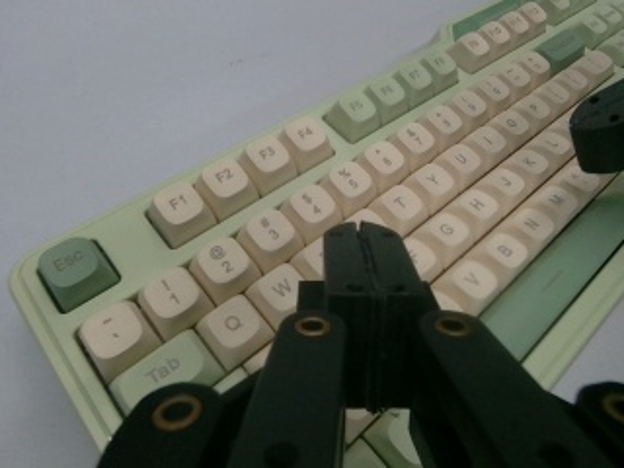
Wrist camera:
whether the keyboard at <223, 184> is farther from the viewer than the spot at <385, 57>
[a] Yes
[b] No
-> [b]
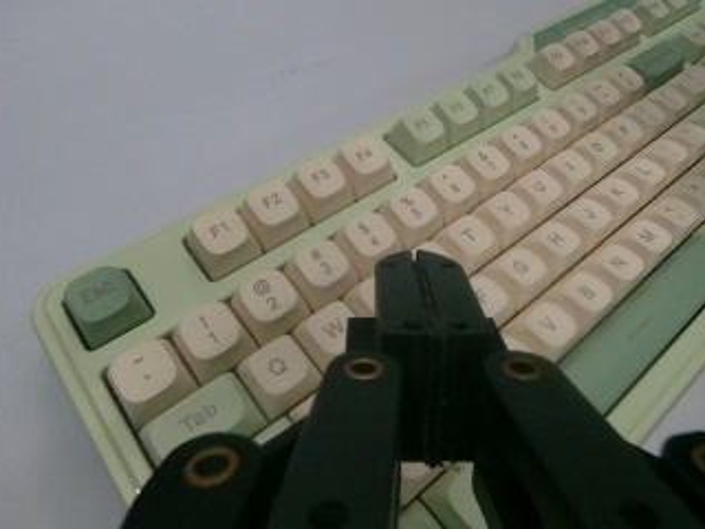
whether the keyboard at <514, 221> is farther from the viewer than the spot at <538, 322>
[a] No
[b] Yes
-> [b]
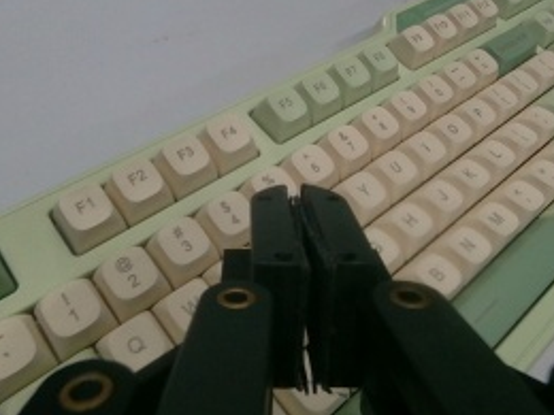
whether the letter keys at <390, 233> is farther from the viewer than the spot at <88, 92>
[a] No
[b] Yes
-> [a]
